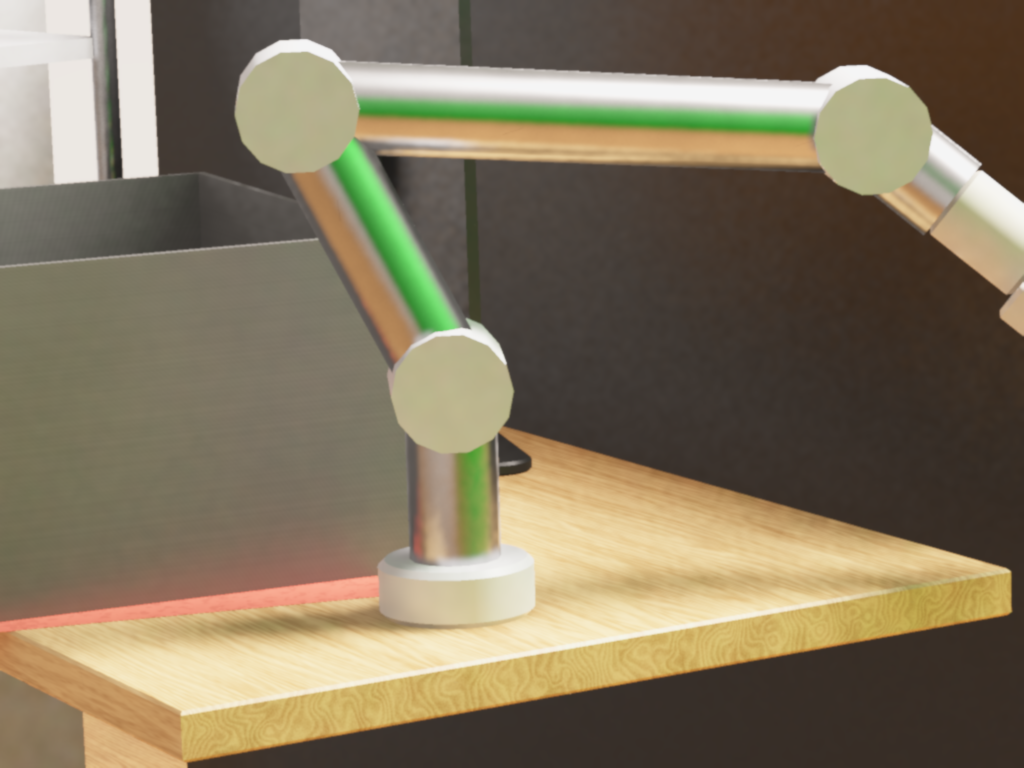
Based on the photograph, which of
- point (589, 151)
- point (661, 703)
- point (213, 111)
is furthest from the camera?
point (213, 111)

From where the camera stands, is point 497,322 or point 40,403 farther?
point 497,322

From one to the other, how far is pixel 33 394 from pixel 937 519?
69.6cm

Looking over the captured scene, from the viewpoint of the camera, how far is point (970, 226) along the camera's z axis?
2361mm

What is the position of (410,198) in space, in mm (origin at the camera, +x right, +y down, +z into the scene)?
(-72, -131, 2719)

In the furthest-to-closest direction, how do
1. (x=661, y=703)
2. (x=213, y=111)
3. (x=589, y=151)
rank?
(x=213, y=111), (x=661, y=703), (x=589, y=151)

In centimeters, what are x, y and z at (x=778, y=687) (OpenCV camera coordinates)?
(20.2, 23.0, 291.5)

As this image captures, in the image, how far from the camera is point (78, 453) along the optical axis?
2376 mm

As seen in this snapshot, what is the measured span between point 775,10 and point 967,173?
18.94 inches

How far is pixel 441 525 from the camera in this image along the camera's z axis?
7.623ft

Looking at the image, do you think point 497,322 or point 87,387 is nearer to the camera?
point 87,387

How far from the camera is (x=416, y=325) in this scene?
90.55 inches

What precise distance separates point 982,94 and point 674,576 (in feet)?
1.382

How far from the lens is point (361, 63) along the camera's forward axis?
230.0 centimetres

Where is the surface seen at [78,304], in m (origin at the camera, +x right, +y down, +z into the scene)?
(-0.266, -0.049, 2.362)

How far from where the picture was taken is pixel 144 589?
2.406 metres

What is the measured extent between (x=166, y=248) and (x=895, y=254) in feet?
1.730

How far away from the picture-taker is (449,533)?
2.323 metres

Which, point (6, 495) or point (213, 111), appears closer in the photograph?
point (6, 495)

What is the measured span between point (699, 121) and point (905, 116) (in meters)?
0.128

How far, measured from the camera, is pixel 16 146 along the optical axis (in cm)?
367.7

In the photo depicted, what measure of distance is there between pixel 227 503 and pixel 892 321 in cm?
56.0

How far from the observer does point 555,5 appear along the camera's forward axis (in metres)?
3.084
